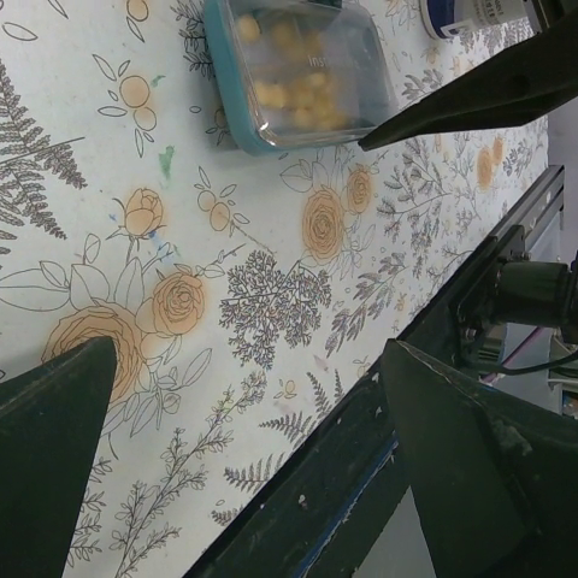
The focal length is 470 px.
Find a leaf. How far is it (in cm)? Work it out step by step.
Pixel: (25, 289)
Edge pixels: (28, 270), (28, 310)
Size in pixels = 310 − 270 = 40 px
Physical size ≈ 1.3 cm
Depth = focal length × physical size / size in pixels = 470 × 1.3 / 40 = 15.3 cm
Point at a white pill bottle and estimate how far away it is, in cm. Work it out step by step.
Pixel: (448, 18)
Edge pixels: (423, 19), (514, 19)
Size in pixels = 514 − 423 = 91 px
Physical size ≈ 5.7 cm
Depth = focal length × physical size / size in pixels = 470 × 5.7 / 91 = 29.4 cm
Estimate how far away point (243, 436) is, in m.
0.23
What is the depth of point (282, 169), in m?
0.23
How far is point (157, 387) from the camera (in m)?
0.19
